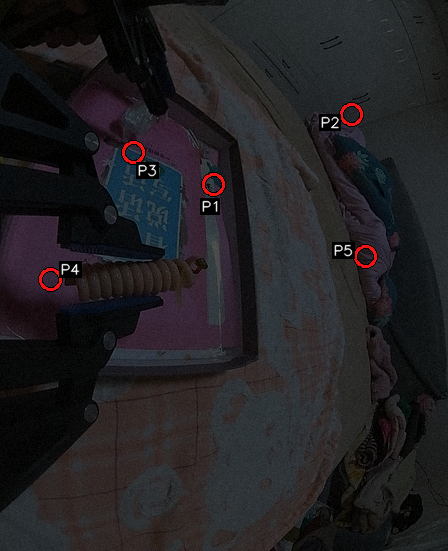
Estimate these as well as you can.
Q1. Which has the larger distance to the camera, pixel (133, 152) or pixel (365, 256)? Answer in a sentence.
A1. That would be pixel (365, 256).

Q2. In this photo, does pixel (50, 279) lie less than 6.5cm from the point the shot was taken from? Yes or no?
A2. No

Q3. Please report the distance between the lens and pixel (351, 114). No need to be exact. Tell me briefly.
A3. Estimated at 201cm.

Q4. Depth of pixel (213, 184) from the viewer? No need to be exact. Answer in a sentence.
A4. I'd estimate 30cm.

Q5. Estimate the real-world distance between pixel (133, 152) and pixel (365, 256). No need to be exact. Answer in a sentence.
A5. I get 134cm.

